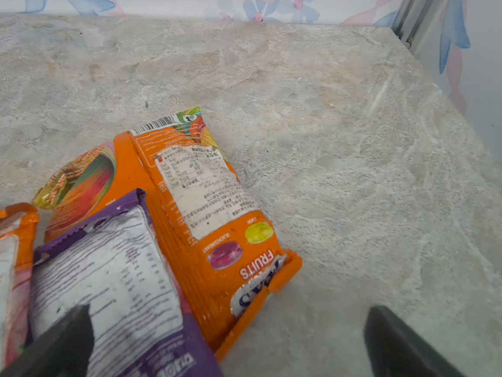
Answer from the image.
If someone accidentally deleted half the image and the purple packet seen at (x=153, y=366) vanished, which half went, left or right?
left
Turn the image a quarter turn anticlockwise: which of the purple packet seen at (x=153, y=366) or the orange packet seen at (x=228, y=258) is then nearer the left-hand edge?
the orange packet
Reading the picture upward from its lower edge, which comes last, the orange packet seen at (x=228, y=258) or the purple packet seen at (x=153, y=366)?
the orange packet
